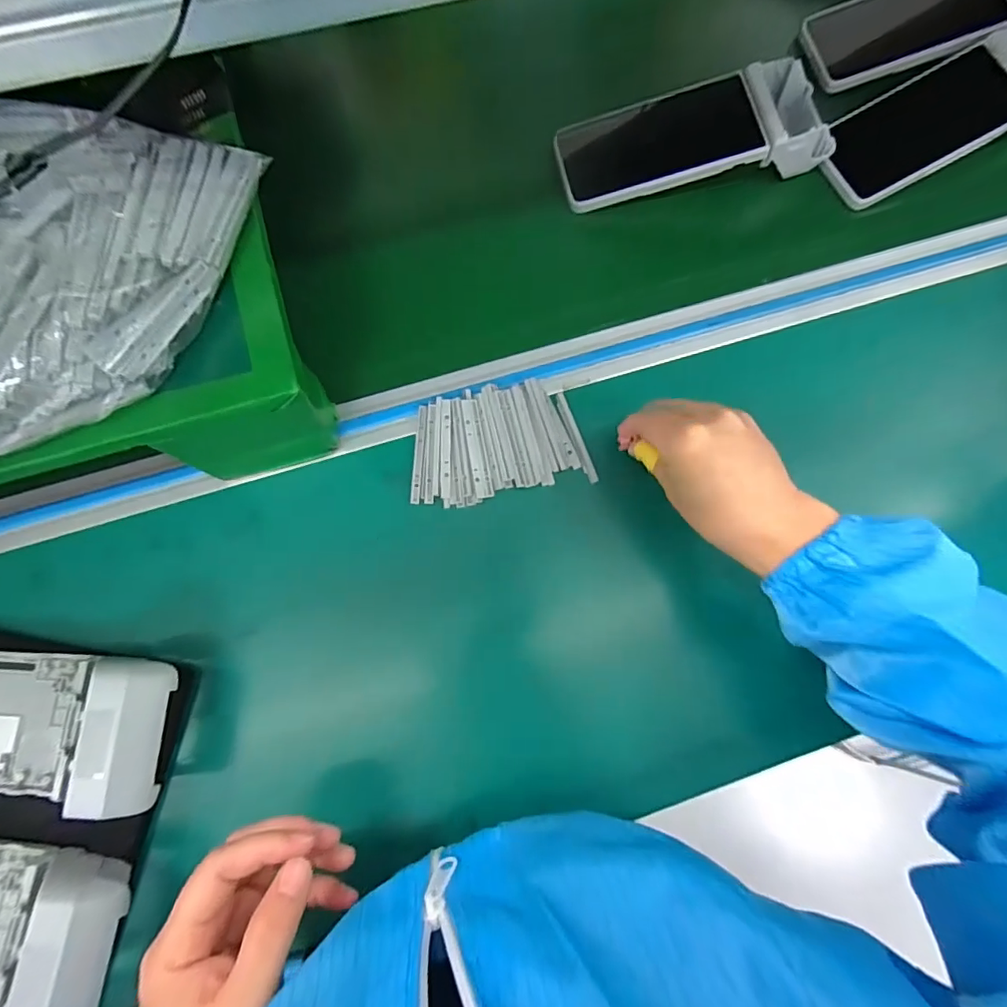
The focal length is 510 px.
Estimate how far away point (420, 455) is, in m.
0.37
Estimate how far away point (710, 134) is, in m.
0.40
